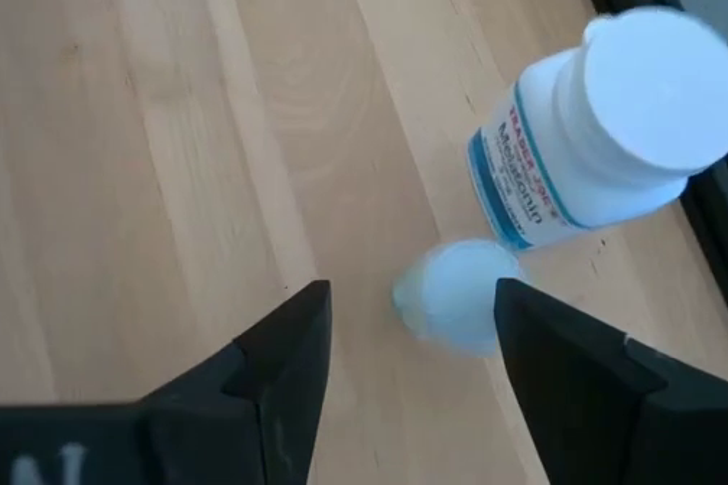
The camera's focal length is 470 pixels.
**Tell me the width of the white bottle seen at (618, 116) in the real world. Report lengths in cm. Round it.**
Just about 5 cm.

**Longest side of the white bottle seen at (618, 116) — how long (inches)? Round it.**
around 3 in

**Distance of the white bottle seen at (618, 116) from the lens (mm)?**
Close to 100 mm.

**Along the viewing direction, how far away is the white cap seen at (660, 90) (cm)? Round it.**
Approximately 10 cm.

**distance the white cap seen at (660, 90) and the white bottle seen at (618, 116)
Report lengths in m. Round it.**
It comes to 0.01 m.

